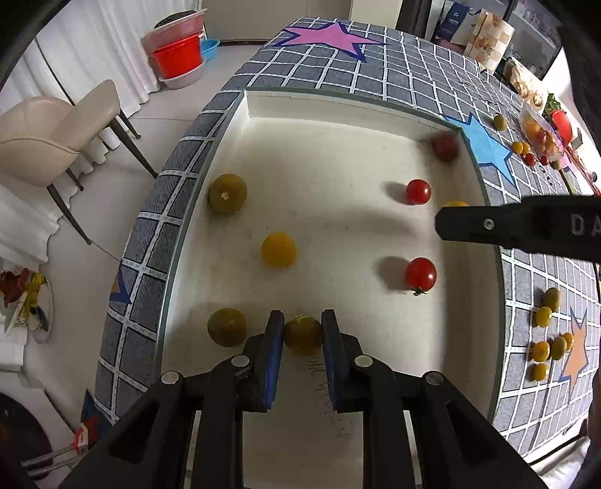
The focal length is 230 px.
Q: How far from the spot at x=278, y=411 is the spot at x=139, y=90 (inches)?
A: 69 inches
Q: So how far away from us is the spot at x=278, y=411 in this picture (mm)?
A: 119 millimeters
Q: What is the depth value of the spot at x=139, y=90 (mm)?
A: 916 millimeters
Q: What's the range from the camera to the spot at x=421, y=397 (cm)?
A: 6 centimeters
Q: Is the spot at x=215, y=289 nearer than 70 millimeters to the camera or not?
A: no
